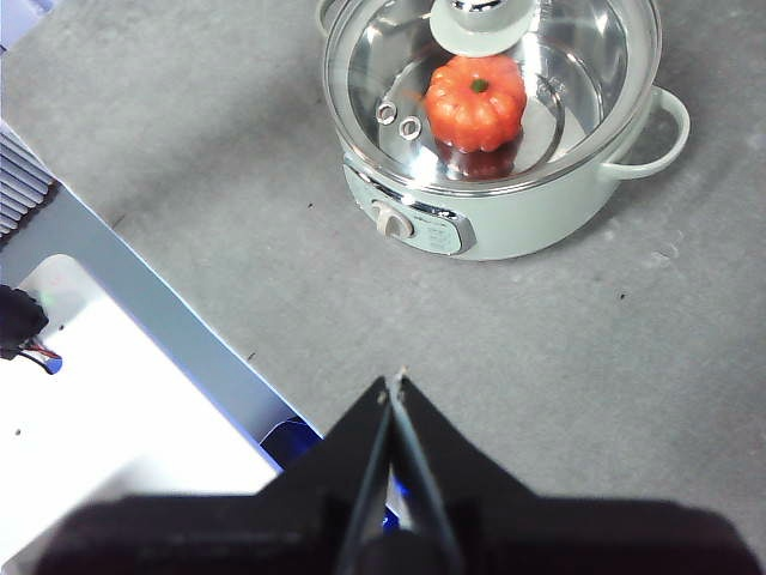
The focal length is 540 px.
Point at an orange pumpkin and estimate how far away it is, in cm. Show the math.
Position in the image: (474, 96)
Edge pixels: (425, 103), (526, 103)
Size in pixels = 526 - 425 = 101 px
Actual size: about 7.8 cm
Distance from the camera = focal length * actual size / size in pixels = 540 * 7.8 / 101 = 41.7 cm
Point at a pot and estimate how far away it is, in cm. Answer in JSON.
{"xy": [587, 54], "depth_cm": 43.4}
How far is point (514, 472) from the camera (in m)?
0.425
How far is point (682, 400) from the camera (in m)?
0.418
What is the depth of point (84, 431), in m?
0.494
